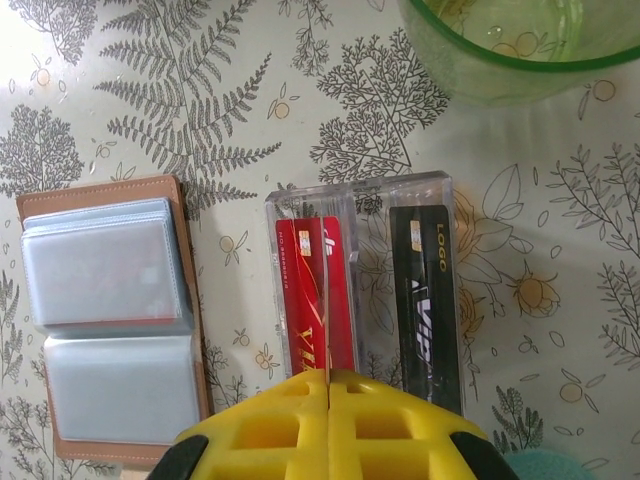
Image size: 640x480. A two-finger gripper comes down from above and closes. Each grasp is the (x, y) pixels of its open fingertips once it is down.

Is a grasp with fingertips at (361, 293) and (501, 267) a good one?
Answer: Yes

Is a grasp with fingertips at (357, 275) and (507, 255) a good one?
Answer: Yes

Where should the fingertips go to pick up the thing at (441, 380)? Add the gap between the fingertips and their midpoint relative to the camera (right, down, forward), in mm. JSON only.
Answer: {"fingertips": [[376, 284], [486, 257]], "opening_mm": 42, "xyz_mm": [40, 12, 146]}

